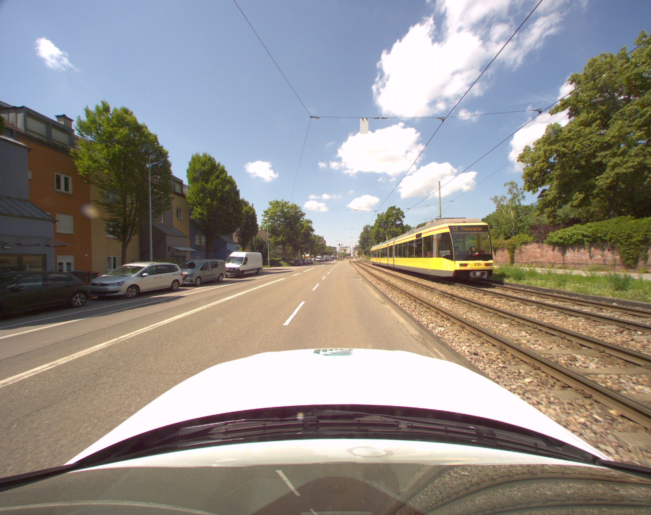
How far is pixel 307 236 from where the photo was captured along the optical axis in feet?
222

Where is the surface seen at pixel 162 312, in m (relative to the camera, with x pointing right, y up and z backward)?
(-5.03, -1.67, -7.31)

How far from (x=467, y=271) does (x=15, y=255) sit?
868 inches

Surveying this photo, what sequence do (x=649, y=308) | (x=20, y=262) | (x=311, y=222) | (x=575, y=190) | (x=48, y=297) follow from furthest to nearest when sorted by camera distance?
(x=311, y=222), (x=575, y=190), (x=20, y=262), (x=48, y=297), (x=649, y=308)

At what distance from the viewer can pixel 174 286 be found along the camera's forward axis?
14939mm

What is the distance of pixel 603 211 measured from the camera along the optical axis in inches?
889

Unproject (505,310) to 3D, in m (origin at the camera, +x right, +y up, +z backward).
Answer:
(4.77, -1.47, -6.64)

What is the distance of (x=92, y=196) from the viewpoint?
18195mm

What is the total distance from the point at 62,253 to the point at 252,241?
79.9 feet

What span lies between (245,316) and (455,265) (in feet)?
31.9

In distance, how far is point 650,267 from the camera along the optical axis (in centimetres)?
1242

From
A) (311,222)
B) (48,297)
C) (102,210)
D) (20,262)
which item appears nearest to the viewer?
(48,297)

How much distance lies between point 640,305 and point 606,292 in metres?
1.33

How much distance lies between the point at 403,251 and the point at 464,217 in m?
7.88

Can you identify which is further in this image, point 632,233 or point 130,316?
point 632,233

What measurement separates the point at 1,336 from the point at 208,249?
24427 millimetres

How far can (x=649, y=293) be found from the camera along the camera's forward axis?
6916 mm

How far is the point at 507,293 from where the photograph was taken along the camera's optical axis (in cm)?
976

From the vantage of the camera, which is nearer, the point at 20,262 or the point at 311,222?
the point at 20,262

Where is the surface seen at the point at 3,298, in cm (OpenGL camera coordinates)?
(-999, -129, -745)

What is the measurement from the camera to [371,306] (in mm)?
7605

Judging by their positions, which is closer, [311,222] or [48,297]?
[48,297]

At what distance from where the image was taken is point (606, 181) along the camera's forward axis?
576 inches
